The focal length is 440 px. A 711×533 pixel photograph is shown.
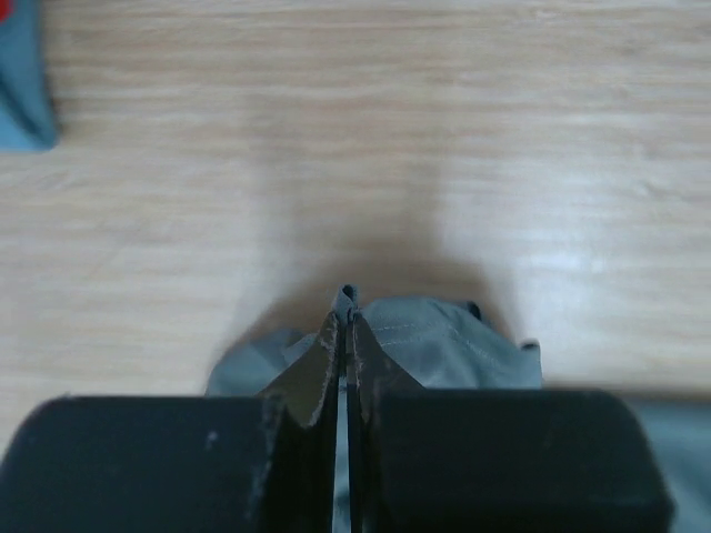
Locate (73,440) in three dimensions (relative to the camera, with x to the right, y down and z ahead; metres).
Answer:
(-0.021, 0.013, 0.031)

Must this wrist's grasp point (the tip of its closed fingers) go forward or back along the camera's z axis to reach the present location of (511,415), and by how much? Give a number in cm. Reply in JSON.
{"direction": "back", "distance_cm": 11.6}

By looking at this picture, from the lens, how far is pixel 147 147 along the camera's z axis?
0.659 ft

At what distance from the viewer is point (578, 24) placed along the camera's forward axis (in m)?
0.169

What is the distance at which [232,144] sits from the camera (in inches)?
7.76

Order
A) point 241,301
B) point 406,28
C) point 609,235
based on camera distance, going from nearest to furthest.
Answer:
point 406,28 → point 609,235 → point 241,301

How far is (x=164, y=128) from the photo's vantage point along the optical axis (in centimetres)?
19.7

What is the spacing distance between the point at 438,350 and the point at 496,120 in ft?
0.345

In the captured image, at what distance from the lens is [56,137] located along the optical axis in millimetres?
197

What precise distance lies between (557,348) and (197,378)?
192mm

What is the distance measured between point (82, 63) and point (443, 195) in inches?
6.72

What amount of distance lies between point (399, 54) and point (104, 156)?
0.143 m

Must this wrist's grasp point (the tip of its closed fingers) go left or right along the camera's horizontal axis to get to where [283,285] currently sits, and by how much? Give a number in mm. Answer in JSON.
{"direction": "left", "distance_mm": 33}

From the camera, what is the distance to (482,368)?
0.678 feet

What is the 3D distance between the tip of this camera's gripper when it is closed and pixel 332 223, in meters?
0.069

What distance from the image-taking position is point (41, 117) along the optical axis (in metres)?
0.189

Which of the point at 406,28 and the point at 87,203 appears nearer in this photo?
the point at 406,28

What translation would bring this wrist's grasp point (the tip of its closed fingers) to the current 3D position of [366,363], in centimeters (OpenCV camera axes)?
(0.5, 0.3, -5.1)

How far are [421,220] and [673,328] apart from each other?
13.3 cm

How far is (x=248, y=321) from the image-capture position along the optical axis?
22.7 centimetres

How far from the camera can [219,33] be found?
182 millimetres

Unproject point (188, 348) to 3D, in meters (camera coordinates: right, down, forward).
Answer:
(-0.091, 0.043, 0.236)

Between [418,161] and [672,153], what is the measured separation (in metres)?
0.107

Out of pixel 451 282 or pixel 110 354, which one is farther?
pixel 110 354

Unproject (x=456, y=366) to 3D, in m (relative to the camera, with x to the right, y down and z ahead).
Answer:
(0.047, 0.046, 0.206)

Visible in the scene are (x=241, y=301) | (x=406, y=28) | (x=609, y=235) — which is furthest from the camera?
(x=241, y=301)

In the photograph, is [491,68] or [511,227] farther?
[511,227]
